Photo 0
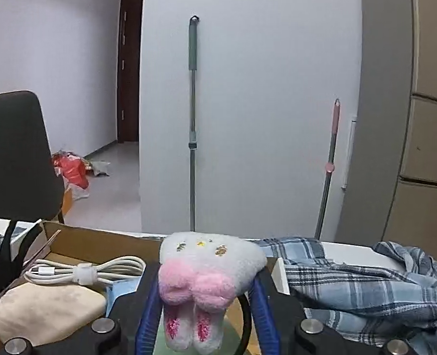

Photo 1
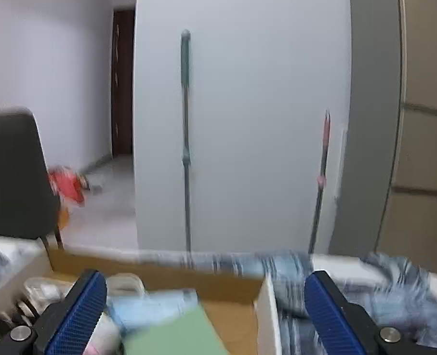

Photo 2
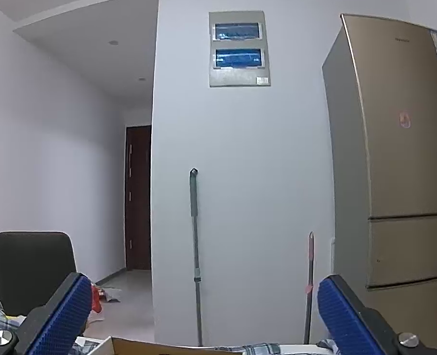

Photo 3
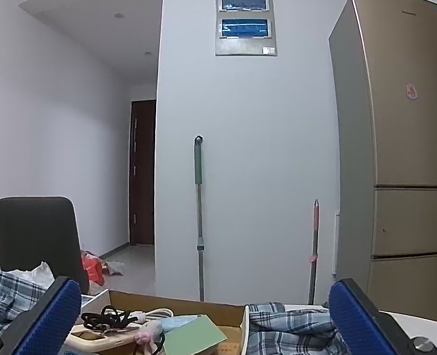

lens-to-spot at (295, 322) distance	1.2ft
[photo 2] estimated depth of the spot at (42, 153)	7.6ft
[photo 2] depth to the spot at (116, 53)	8.5ft
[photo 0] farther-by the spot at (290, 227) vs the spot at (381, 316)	3.8ft
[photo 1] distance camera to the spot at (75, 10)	8.5ft
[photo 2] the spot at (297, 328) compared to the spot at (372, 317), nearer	the spot at (372, 317)
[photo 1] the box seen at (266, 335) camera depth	0.7ft
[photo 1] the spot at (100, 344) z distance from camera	0.6ft
